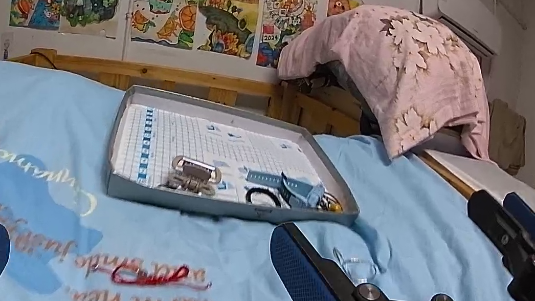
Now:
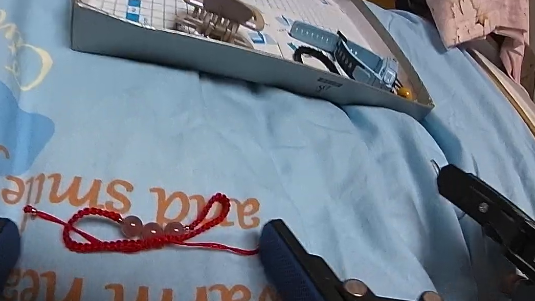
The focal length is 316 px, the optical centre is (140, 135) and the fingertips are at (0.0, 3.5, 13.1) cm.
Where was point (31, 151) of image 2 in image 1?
[89, 245]
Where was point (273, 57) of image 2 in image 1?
[226, 200]
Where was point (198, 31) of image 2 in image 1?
[181, 185]
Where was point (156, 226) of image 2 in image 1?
[154, 276]
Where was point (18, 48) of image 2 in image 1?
[77, 193]
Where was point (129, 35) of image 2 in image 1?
[140, 191]
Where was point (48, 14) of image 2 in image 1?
[91, 169]
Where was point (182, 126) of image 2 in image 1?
[168, 237]
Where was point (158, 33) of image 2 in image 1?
[156, 191]
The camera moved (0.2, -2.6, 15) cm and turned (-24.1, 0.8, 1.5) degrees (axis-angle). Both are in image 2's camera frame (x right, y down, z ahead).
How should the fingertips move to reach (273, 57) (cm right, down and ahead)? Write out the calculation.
Match in image 1: (226, 200)
Lens distortion: too large to triangulate
Estimated depth ≈ 18.5 cm
Right of the camera ≈ 8.5 cm
Down from the camera ≈ -5.0 cm
Offset = (right, down, depth) - fingertips = (8.5, -5.0, 18.5) - (0.0, 3.5, 13.1) = (8.5, -8.5, 5.4) cm
Between the fingers? no
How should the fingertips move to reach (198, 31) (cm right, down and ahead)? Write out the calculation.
Match in image 1: (181, 185)
Lens distortion: too large to triangulate
Estimated depth ≈ 21.1 cm
Right of the camera ≈ 4.1 cm
Down from the camera ≈ -7.3 cm
Offset = (right, down, depth) - fingertips = (4.1, -7.3, 21.1) - (0.0, 3.5, 13.1) = (4.1, -10.8, 8.0) cm
Between the fingers? no
